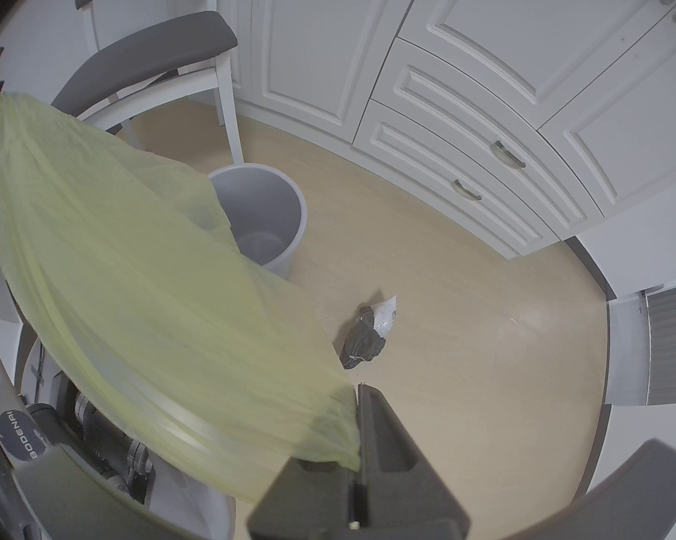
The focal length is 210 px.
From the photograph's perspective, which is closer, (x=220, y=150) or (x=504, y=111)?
(x=504, y=111)

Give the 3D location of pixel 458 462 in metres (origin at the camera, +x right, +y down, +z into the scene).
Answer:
(0.397, 0.647, 0.493)

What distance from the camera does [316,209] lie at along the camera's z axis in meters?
0.652

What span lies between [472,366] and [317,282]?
1.924 feet

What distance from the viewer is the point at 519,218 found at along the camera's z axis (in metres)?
0.577

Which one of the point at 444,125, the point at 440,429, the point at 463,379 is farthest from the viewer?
the point at 463,379

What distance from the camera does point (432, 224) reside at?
2.419 ft

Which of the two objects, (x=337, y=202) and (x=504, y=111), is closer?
(x=504, y=111)

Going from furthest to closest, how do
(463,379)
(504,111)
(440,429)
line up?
(463,379) > (440,429) > (504,111)

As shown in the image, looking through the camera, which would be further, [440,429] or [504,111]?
[440,429]

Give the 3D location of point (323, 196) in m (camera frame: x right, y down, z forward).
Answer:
(-0.046, -0.237, 0.673)

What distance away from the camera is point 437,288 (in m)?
0.661

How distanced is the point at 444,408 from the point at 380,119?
0.890m

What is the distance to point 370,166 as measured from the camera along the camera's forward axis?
71.9 cm

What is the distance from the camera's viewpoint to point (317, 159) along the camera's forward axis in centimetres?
71.6

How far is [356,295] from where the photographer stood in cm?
59.6

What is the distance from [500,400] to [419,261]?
0.615 m

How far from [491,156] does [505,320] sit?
61.0 cm

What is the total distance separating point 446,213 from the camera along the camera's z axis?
29.24 inches

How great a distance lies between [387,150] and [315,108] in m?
0.267

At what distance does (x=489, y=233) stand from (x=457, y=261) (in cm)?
18.9

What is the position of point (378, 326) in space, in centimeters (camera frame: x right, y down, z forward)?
(10.0, 13.7, 50.8)

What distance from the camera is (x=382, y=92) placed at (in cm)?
46.2
